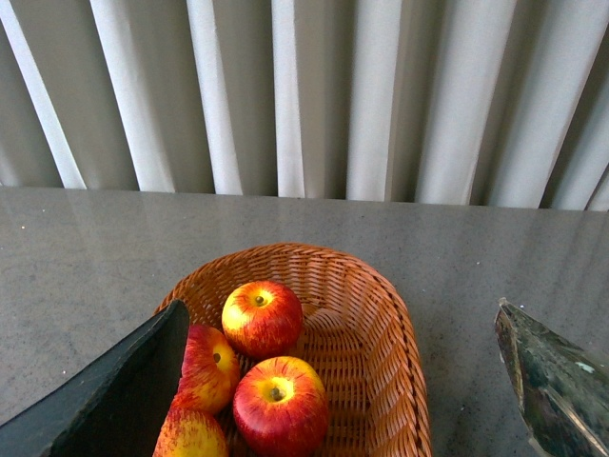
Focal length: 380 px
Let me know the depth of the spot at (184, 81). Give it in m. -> 0.637
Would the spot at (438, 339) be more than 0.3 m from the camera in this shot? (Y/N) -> Y.
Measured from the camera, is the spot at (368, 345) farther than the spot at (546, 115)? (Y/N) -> N.
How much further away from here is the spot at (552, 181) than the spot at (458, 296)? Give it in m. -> 0.190
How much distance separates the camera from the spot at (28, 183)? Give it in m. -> 0.767
